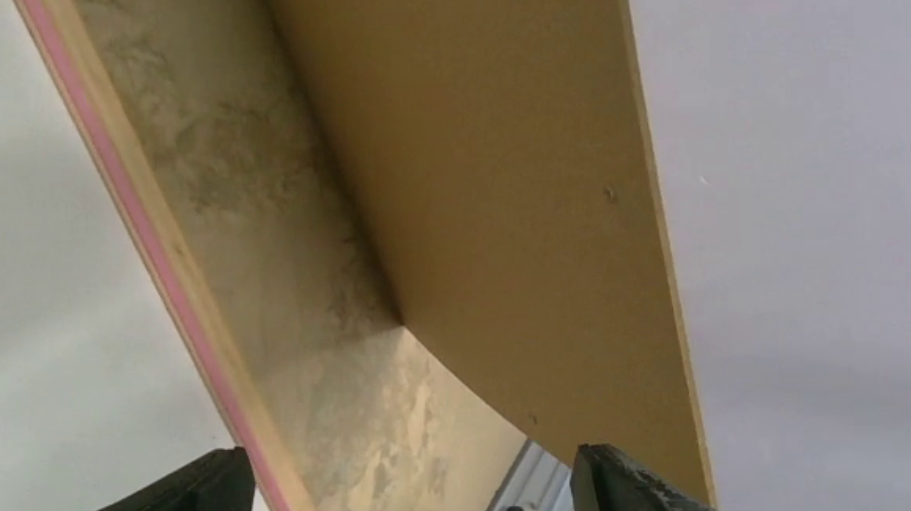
**Question:** Could you estimate how far the brown backing board at (464, 57) is from the fingertips of the gripper (m)? Roughly is fine. Tell me briefly.
**Answer:** Looks like 0.13m.

